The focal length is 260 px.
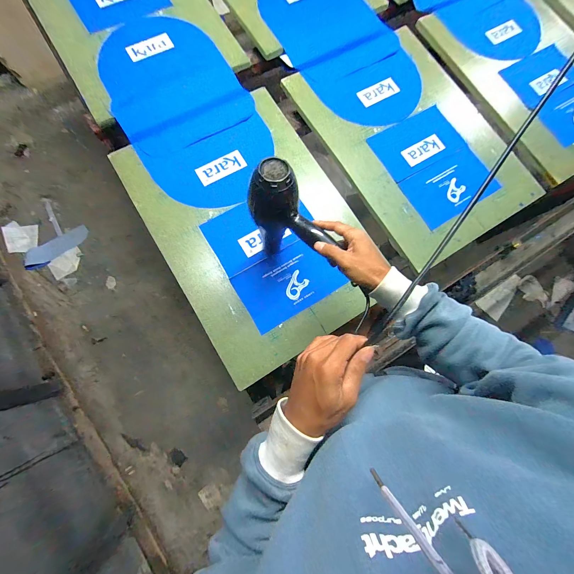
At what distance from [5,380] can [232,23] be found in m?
1.533

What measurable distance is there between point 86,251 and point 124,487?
1151mm

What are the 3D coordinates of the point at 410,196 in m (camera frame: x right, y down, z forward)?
(0.321, -0.237, 0.680)

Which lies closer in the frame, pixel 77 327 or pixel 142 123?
pixel 142 123

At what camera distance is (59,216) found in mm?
1408

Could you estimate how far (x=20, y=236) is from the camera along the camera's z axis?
1361 millimetres

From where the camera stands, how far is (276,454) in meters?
0.298

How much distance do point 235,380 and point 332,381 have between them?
33.2 centimetres

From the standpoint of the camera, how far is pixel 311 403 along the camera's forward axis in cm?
28.4

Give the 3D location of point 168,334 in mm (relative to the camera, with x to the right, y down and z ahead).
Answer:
(-600, 240, 1322)

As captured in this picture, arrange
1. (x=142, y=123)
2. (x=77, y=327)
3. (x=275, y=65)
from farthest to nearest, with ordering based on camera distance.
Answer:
(x=77, y=327)
(x=275, y=65)
(x=142, y=123)

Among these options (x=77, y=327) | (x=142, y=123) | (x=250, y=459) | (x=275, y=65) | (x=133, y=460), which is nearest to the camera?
(x=250, y=459)

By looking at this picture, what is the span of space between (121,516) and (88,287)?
104.4 cm

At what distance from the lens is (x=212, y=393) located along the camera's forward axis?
51.72 inches

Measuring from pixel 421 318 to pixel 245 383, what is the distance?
37.2cm

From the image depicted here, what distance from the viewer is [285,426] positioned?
11.74 inches

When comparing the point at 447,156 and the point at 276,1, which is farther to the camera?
the point at 276,1

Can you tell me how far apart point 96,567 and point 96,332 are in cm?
90.4

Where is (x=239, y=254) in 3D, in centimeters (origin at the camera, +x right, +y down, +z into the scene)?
(-11.2, -7.5, 61.1)

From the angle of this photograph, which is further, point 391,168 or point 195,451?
point 195,451

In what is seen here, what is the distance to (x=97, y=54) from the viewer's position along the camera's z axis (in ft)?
2.263

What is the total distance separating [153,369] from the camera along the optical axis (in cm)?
130.3

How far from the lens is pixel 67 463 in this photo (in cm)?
104.2
